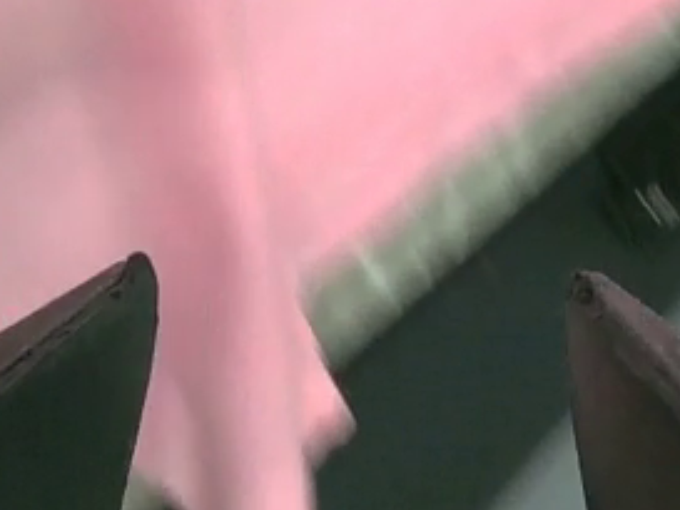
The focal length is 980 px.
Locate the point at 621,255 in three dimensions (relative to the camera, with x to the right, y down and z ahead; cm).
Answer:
(14.2, 0.0, 48.6)

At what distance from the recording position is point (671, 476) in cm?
9.1

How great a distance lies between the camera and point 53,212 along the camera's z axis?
310 millimetres

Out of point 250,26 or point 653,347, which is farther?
point 250,26

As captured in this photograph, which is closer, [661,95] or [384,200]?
[384,200]

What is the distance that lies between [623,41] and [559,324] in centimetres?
14.5

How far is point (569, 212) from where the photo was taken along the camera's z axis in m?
0.46

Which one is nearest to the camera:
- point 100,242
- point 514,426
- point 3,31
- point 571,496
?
point 3,31

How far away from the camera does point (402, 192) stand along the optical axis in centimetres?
39.7

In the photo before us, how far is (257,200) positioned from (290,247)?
0.076 ft

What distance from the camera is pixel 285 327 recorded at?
0.37 meters

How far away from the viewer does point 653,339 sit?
0.11 meters

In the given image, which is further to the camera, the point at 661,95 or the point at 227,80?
the point at 661,95

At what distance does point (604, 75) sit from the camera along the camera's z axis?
0.47 m

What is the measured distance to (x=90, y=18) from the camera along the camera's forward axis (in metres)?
0.31

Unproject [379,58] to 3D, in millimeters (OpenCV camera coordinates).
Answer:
(16, -78, 380)

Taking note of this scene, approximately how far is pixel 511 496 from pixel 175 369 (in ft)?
0.62

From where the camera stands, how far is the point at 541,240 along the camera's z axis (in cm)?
45.0

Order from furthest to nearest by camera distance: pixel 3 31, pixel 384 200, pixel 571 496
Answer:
pixel 571 496, pixel 384 200, pixel 3 31

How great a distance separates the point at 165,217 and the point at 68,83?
5.6 centimetres

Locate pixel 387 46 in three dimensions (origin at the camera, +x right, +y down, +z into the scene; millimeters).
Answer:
(19, -83, 382)

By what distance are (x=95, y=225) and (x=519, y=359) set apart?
0.21m

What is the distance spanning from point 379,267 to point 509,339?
85 millimetres
